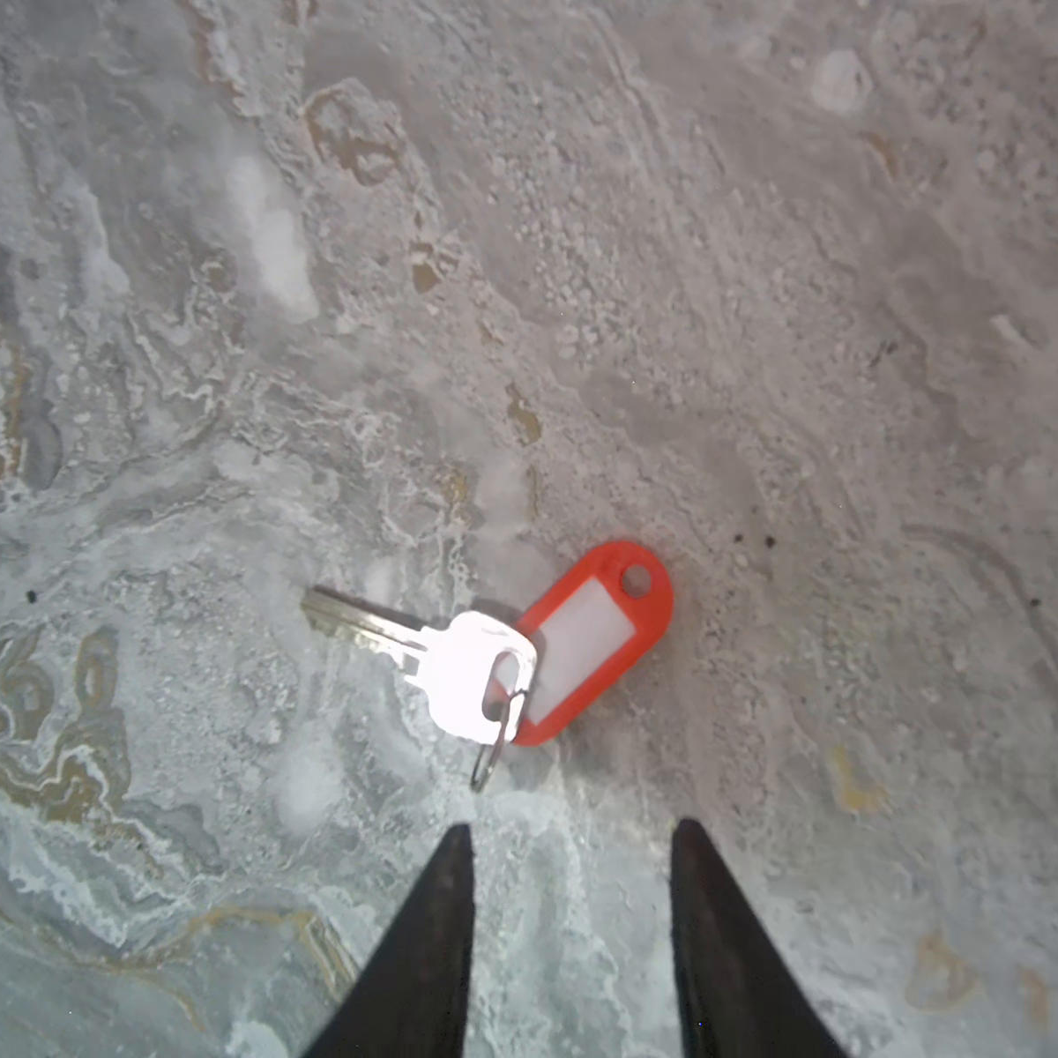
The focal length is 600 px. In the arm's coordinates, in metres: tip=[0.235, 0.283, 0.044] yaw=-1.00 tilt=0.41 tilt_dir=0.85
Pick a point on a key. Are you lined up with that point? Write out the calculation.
Key: at (445, 659)
Spot straight below the gripper: (582, 755)
Gap right in the picture ≈ -0.030 m
Gap up in the picture ≈ 0.019 m
Picture right, in the arm's axes = (cos(yaw), sin(yaw)) = (cos(-1.00), sin(-1.00)) = (0.540, -0.841)
Picture up, in the arm's axes = (-sin(yaw), cos(yaw)) = (0.841, 0.540)
Move = gap right × picture right + gap up × picture up = -0.030 × (0.540, -0.841) + 0.019 × (0.841, 0.540) = (0.000, 0.035) m
New position = tip + move = (0.235, 0.283) + (0.000, 0.035) = (0.235, 0.318) m
Distance to move = √(0.000² + 0.035²) = 0.035 m
Lined up (within 0.02 m)? 0.035 ≥ 0.02, so no
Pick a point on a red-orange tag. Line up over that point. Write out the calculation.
Red-orange tag: at (592, 626)
Spot straight below the gripper: (582, 755)
Gap right in the picture ≈ 0.001 m
Gap up in the picture ≈ 0.026 m
Picture right, in the arm's axes = (cos(yaw), sin(yaw)) = (cos(-1.00), sin(-1.00)) = (0.540, -0.841)
Picture up, in the arm's axes = (-sin(yaw), cos(yaw)) = (0.841, 0.540)
Move = gap right × picture right + gap up × picture up = 0.001 × (0.540, -0.841) + 0.026 × (0.841, 0.540) = (0.022, 0.013) m
New position = tip + move = (0.235, 0.283) + (0.022, 0.013) = (0.257, 0.296) m
Distance to move = √(0.022² + 0.013²) = 0.026 m
Already lined up (within 0.02 m)? 0.026 ≥ 0.02, so no
